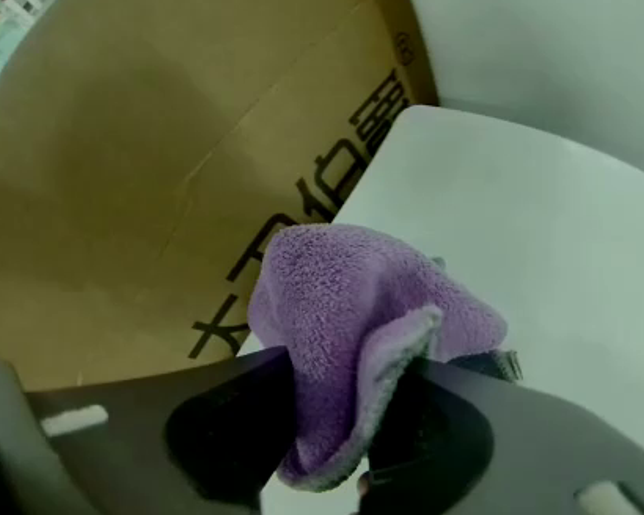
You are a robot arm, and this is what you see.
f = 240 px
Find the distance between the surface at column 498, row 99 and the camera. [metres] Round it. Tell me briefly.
Depth: 0.15 m.
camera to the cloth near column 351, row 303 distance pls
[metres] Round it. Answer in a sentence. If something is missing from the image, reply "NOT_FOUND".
It's roughly 0.09 m from the lens.
